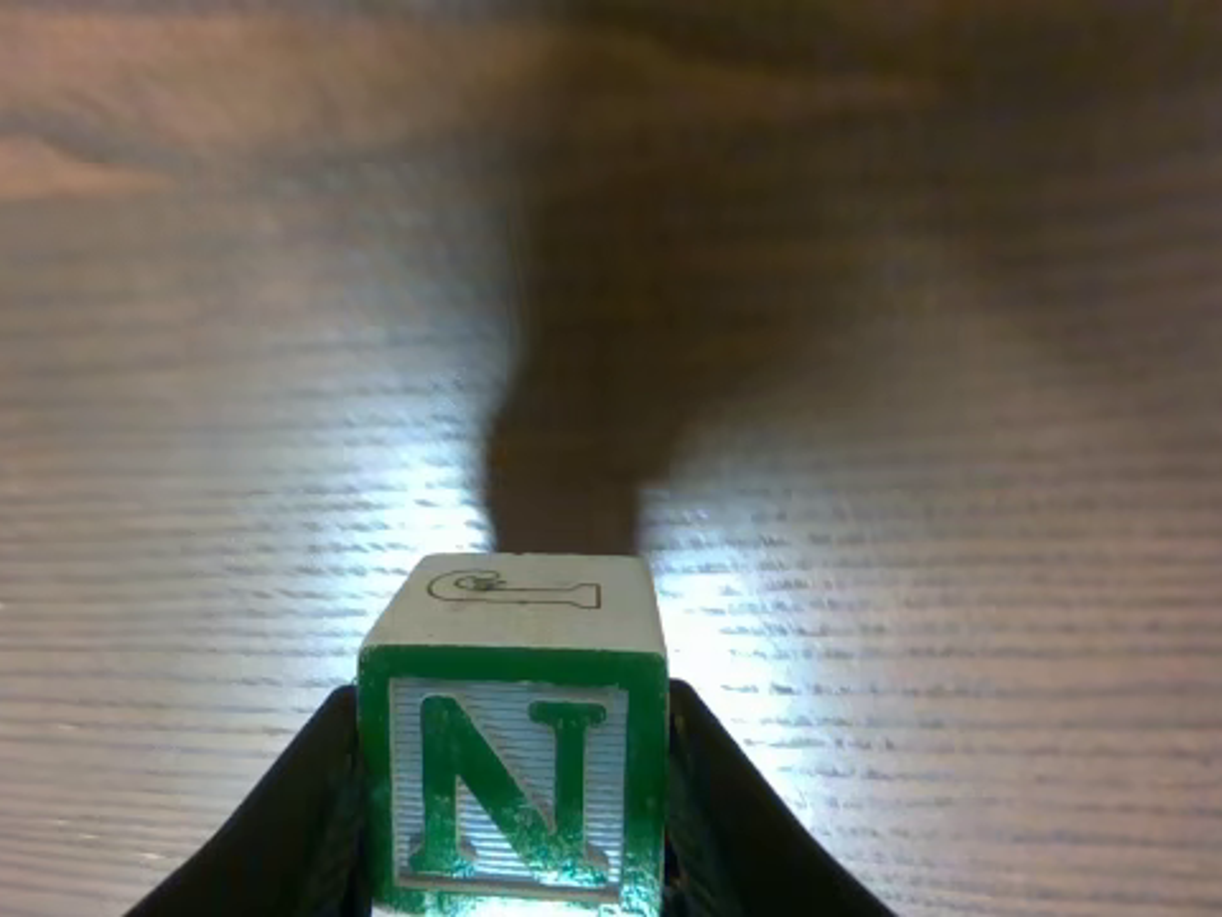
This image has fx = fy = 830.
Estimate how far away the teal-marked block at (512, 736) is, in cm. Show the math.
Real span: about 2.8 cm
Opposite edges: (362, 736), (665, 736)
Span in pixels = 665 - 362 = 303 px
Distance = focal length * real span / span in pixels = 830 * 2.8 / 303 = 7.7 cm
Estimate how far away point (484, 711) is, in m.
0.08
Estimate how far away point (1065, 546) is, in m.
0.11
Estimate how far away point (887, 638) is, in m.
0.12
